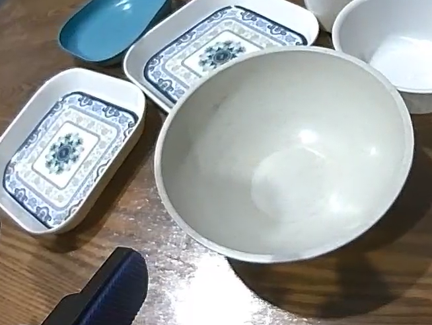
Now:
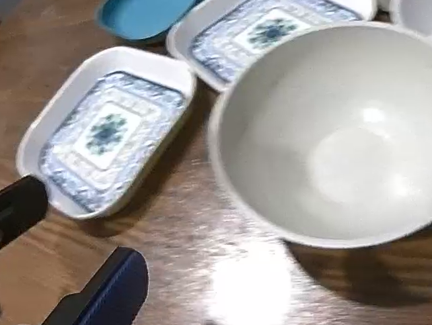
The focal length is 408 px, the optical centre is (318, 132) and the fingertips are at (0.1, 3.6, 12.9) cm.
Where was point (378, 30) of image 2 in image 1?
[315, 54]
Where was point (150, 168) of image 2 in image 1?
[104, 186]
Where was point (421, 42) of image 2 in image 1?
[354, 65]
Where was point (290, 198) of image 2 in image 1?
[230, 216]
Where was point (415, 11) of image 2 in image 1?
[357, 33]
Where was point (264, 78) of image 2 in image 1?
[206, 101]
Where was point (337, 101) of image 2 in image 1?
[276, 123]
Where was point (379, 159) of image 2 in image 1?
[315, 178]
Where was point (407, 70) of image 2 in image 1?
[342, 92]
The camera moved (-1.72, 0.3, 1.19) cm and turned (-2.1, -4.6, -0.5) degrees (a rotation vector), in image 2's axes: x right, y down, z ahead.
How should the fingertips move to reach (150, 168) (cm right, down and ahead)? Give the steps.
Same point in image 1: (104, 186)
Lens distortion: too large to triangulate
Estimated depth ≈ 26.6 cm
Right of the camera ≈ -11.6 cm
Down from the camera ≈ 2.5 cm
From the fingertips = (right, down, depth) - fingertips = (-11.6, 2.5, 26.6) - (0.1, 3.6, 12.9) = (-11.7, -1.1, 13.7) cm
Is that point where the fingertips would close? no
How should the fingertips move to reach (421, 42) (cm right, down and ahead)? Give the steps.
Same point in image 1: (354, 65)
Lens distortion: too large to triangulate
Estimated depth ≈ 21.9 cm
Right of the camera ≈ 5.7 cm
Down from the camera ≈ -5.0 cm
From the fingertips = (right, down, depth) - fingertips = (5.7, -5.0, 21.9) - (0.1, 3.6, 12.9) = (5.6, -8.6, 9.0) cm
Is that point where the fingertips would close? no
